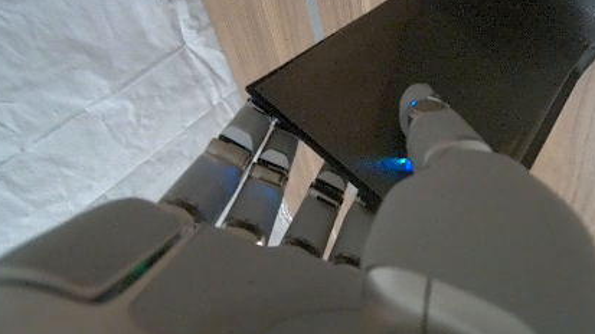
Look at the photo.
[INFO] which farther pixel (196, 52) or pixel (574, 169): pixel (196, 52)
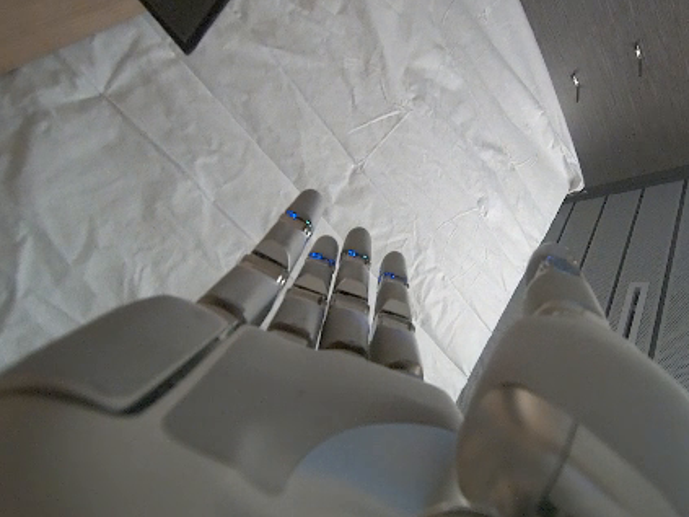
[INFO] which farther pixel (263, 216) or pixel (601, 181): pixel (601, 181)
